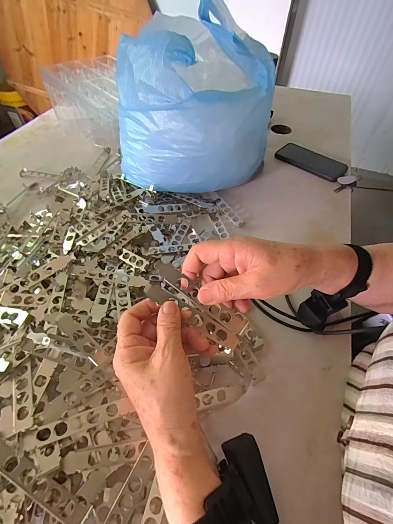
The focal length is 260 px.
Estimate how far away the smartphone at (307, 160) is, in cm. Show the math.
Opposite edges: (279, 149), (343, 176)
Actual size parallel to the image plane ≈ 17.3 cm
Apparent size = √((343 − 279)² + (176 − 149)²) = 69 px
Depth = focal length × actual size ÷ apparent size = 260 × 17.3 ÷ 69 = 65.2 cm
